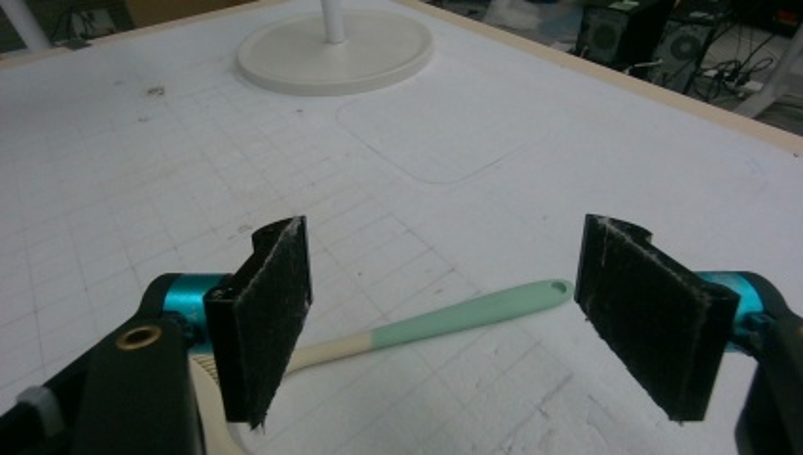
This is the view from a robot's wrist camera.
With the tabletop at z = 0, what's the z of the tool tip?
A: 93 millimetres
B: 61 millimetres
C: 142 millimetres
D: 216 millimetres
A: 93 millimetres

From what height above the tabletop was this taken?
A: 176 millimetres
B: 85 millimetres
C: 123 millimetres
A: 176 millimetres

